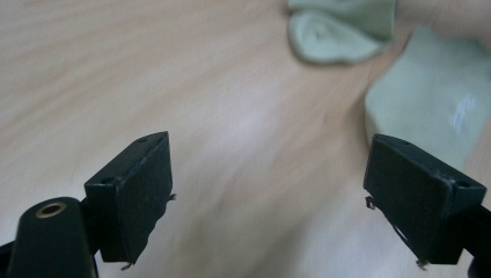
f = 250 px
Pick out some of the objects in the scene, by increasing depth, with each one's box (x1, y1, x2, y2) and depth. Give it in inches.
1. light green cloth: [365, 28, 491, 169], 7.1 in
2. light green cloth: [288, 0, 395, 64], 8.6 in

